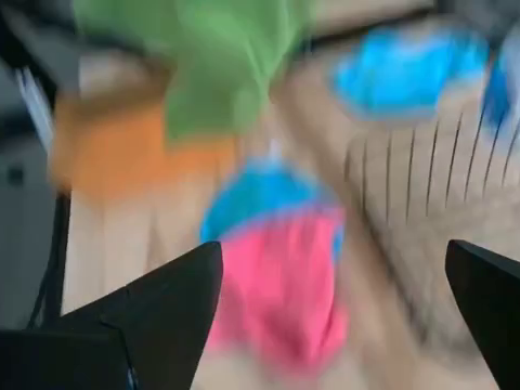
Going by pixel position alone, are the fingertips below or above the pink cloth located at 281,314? above
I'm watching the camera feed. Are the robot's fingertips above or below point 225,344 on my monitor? above
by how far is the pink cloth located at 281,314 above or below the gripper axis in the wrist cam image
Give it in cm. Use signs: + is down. +19.4
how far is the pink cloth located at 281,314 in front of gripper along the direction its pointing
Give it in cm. 21.0
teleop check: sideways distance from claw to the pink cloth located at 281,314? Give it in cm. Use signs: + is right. -3.8
